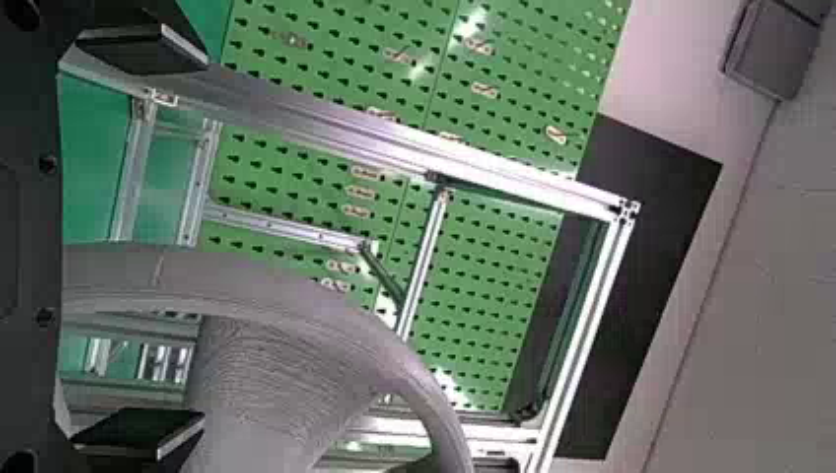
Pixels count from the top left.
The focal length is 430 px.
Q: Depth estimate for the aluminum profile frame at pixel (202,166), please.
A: 95.6 centimetres.
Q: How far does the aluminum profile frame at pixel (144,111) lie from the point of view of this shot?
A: 53.5 centimetres.
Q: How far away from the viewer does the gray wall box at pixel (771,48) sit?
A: 148.0 centimetres.
